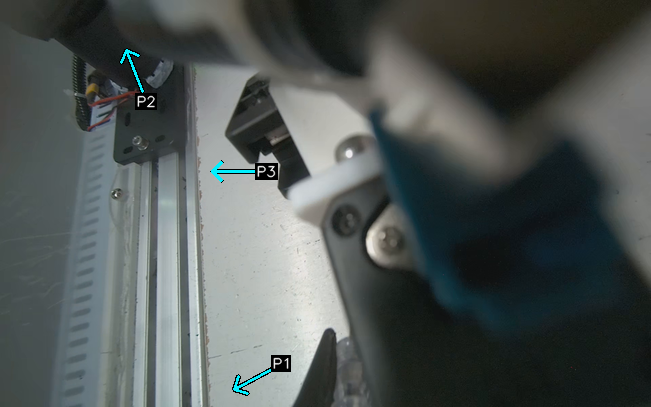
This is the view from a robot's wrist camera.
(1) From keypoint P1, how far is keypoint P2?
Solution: 11.2 in.
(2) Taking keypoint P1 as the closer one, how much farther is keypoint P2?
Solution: 1.9 in.
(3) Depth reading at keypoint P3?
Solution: 8.3 in.
